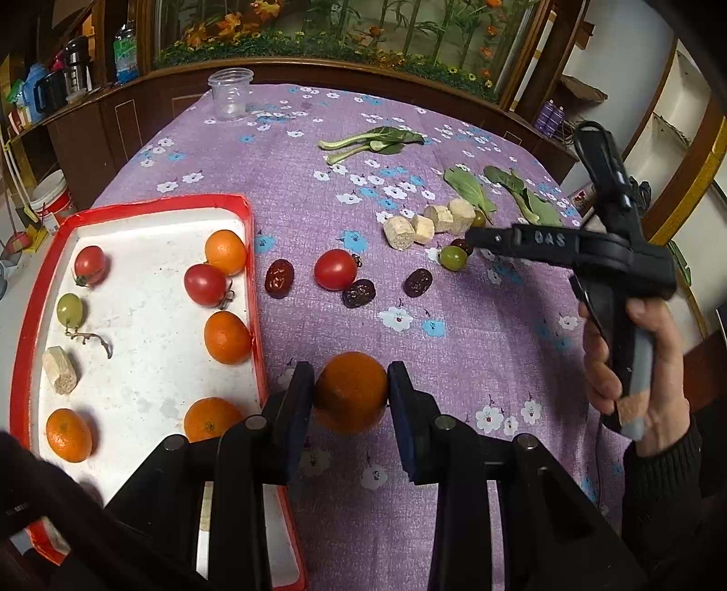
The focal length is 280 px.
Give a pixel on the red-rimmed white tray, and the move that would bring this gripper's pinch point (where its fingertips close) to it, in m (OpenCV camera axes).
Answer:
(249, 254), offset (-0.073, -0.067, 0.064)

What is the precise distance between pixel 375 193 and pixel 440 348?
0.195 meters

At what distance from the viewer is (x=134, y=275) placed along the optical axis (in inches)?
7.23

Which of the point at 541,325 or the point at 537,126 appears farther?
the point at 537,126

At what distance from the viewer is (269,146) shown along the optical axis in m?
0.337

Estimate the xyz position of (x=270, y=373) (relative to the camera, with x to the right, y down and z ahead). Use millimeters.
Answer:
(-52, 50, 176)

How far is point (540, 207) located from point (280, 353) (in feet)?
1.581

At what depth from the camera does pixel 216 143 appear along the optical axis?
328 mm

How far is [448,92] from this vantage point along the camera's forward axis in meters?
1.025

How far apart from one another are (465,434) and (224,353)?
0.454ft

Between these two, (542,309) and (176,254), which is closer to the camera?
(176,254)

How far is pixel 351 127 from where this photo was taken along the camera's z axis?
0.417m

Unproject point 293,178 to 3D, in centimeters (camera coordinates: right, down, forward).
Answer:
(-6.4, -13.8, 30.0)

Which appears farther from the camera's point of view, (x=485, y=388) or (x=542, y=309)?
(x=542, y=309)

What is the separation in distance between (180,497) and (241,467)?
0.74 inches

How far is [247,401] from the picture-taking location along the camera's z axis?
16.2cm

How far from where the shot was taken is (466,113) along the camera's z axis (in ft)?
3.694

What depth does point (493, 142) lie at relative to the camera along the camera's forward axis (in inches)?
21.74
